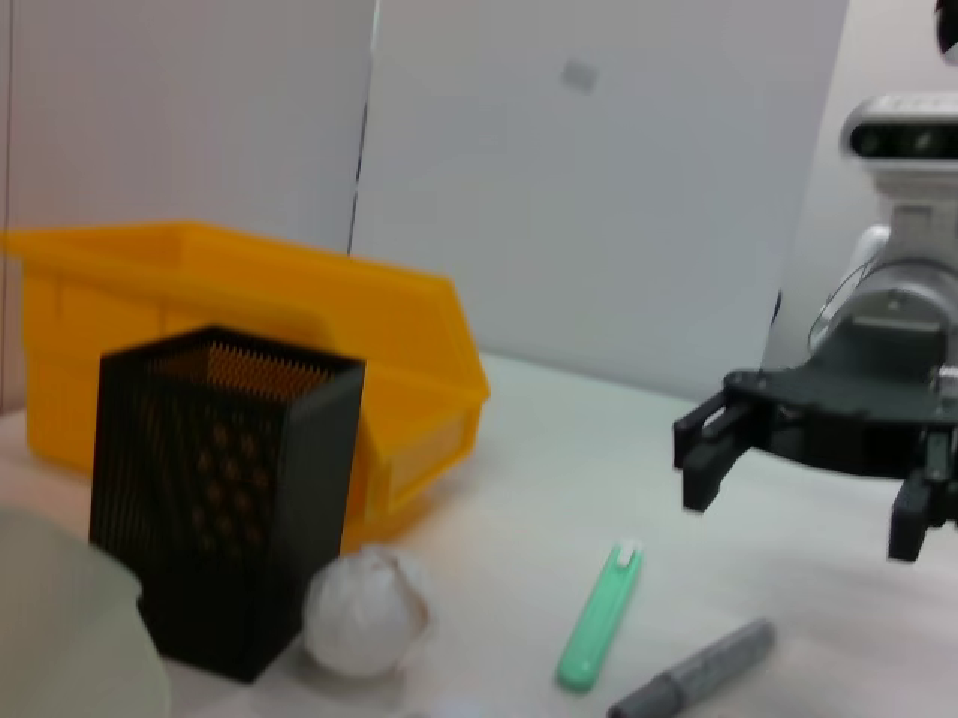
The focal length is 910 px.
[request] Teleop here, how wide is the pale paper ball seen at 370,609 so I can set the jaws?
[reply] 1.8 inches
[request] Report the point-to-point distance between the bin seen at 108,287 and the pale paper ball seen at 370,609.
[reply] 8.3 inches
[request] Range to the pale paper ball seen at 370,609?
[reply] 12.5 inches
